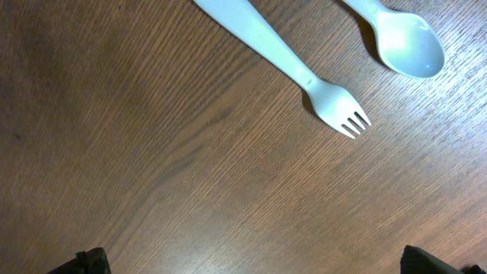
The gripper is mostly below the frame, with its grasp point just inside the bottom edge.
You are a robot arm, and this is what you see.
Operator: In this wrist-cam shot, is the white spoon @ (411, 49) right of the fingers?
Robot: yes
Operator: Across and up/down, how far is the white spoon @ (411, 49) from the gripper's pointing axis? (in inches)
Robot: Move 4.2 in to the right and 2.3 in up.
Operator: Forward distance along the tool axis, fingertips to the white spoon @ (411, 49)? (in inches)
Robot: 5.1 in along the approach axis.
